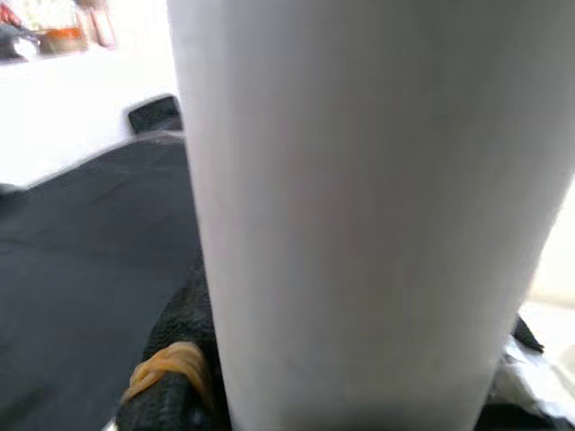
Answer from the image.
Q1. From the viewpoint of this shot, is the spot at (371, 359) under 9.2 centimetres away? Return a boolean.
A1. True

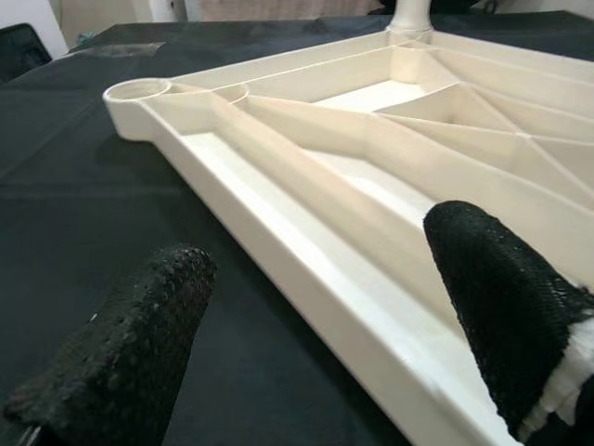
Q2. From the viewpoint of this shot, is the spot at (248, 245) under 9 centimetres away? Return a boolean.
A2. False

